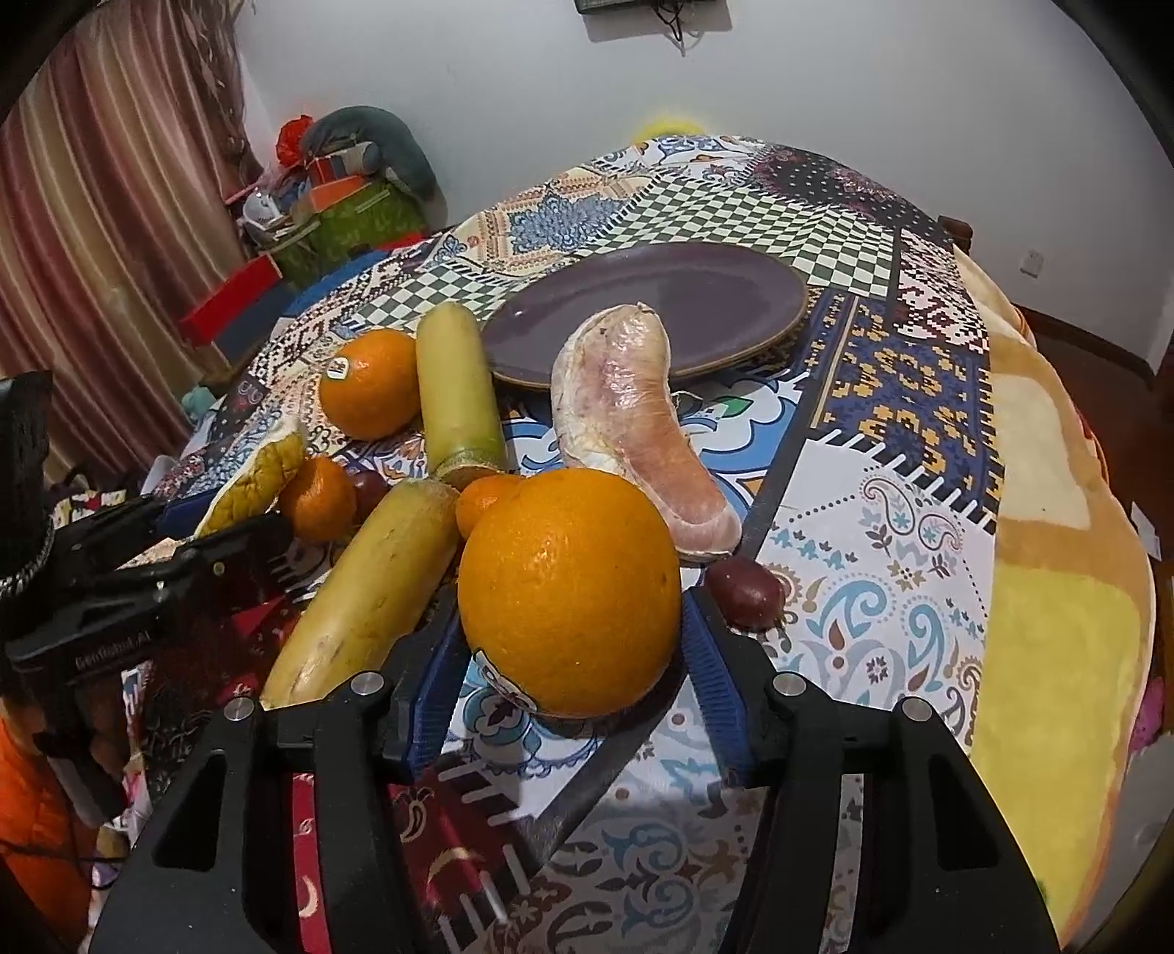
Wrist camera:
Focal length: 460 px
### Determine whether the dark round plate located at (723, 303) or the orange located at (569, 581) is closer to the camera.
orange

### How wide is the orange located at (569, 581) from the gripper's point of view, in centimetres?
5.1

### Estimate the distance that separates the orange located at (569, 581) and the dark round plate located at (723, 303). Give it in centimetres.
21.6

